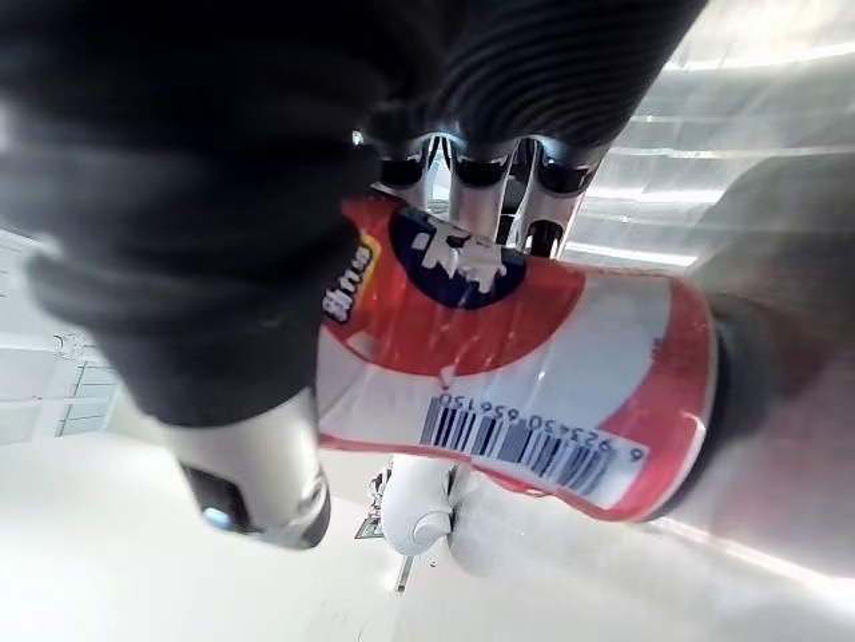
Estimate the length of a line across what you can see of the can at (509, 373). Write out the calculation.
Actual size ≈ 4.8 cm
Opposite edges: (484, 471), (540, 258)
Size in the image = √((540 - 484)² + (471 - 258)²) = 220 px
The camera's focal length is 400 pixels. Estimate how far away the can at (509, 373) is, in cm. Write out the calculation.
Distance from the camera = focal length · actual size / size in the image = 400 · 4.8 / 220 = 8.7 cm
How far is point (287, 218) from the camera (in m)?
0.05
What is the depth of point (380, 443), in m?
0.09
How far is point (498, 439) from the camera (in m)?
0.08
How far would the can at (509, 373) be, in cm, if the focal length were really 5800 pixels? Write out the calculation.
Distance from the camera = focal length · actual size / size in the image = 5800 · 4.8 / 220 = 126.5 cm
